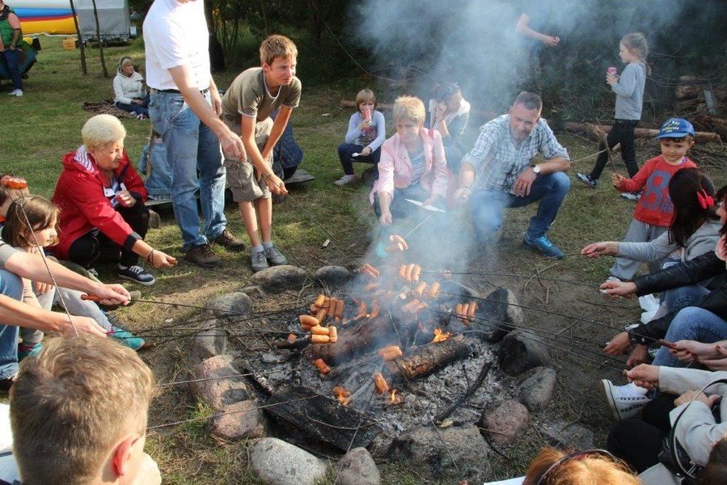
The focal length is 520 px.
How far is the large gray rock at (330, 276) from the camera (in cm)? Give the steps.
Opposite edges: (313, 276), (351, 276)
Real span ≈ 33.6 cm
Span in the image = 351 - 313 = 38 px
Distance = focal length × real span / span in the image = 520 × 33.6 / 38 = 459.8 cm
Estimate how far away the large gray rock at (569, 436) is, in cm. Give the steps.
Opposite edges: (538, 430), (593, 441)
Real span ≈ 34.5 cm
Span in the image = √((593 - 538)² + (441 - 430)²) = 56 px
Distance = focal length × real span / span in the image = 520 × 34.5 / 56 = 320.4 cm
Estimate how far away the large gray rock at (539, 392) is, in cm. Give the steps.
Opposite edges: (539, 368), (539, 411)
Real span ≈ 27.9 cm
Span in the image = 411 - 368 = 43 px
Distance = focal length × real span / span in the image = 520 × 27.9 / 43 = 337.4 cm
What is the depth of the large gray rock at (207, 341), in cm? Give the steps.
Opposite edges: (217, 319), (192, 362)
Real span ≈ 34.9 cm
Span in the image = √((217 - 192)² + (362 - 319)²) = 50 px
Distance = focal length × real span / span in the image = 520 × 34.9 / 50 = 363.0 cm
